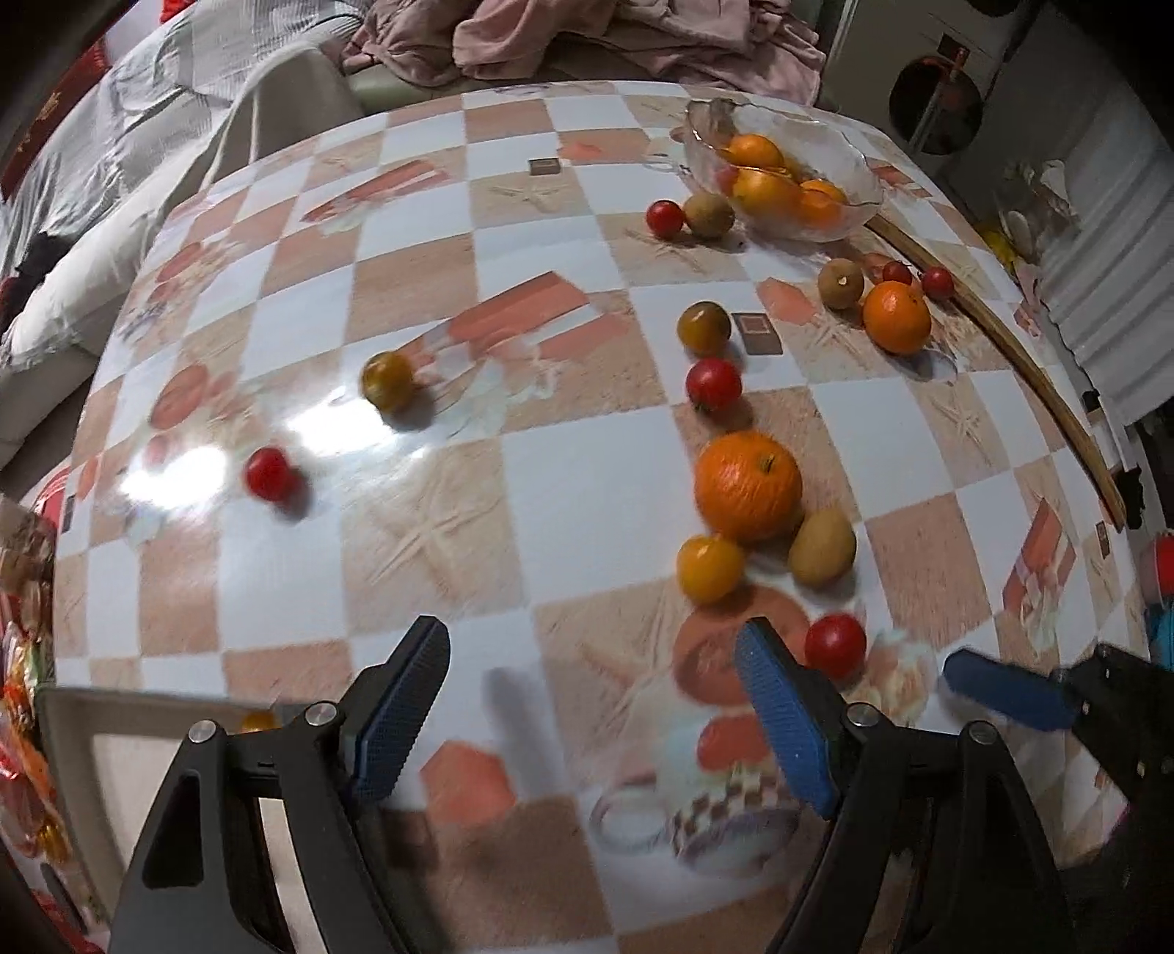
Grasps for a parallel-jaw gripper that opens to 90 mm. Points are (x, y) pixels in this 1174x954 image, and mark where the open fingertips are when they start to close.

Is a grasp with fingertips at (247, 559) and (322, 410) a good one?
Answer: Yes

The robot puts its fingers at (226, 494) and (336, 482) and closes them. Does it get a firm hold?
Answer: Yes

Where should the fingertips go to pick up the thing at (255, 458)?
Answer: [[257, 432], [310, 531]]

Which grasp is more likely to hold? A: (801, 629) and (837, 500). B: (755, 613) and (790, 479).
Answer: A

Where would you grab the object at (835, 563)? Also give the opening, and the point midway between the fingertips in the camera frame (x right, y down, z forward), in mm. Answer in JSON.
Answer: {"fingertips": [[799, 614], [822, 502]], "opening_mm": 44, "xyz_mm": [79, 19, 148]}

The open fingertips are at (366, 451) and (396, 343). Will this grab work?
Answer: Yes

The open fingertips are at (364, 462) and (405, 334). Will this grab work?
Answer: Yes

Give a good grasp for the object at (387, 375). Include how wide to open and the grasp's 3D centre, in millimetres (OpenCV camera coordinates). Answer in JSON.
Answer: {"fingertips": [[349, 424], [441, 363]], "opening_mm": 44, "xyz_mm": [-78, -43, 163]}

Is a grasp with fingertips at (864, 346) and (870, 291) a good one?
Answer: Yes

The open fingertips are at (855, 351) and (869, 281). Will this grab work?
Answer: Yes

